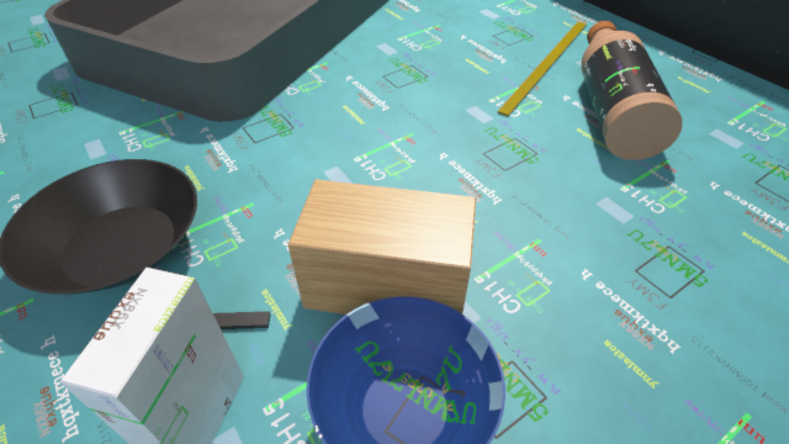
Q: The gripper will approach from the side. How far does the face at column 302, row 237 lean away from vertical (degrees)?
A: 90 deg
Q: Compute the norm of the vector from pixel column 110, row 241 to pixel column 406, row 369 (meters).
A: 0.243 meters
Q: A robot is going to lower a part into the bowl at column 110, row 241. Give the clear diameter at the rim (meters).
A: 0.125 meters
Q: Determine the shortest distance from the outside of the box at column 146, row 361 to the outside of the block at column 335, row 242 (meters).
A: 0.057 meters
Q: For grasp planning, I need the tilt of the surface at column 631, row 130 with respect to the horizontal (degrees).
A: 90 deg
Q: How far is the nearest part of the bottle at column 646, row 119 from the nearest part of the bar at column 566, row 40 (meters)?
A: 0.030 meters
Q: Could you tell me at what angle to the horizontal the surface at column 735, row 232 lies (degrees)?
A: 0 deg
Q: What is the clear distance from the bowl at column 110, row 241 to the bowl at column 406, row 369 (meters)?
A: 0.131 meters
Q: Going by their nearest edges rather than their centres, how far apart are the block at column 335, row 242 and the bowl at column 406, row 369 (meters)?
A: 0.008 meters
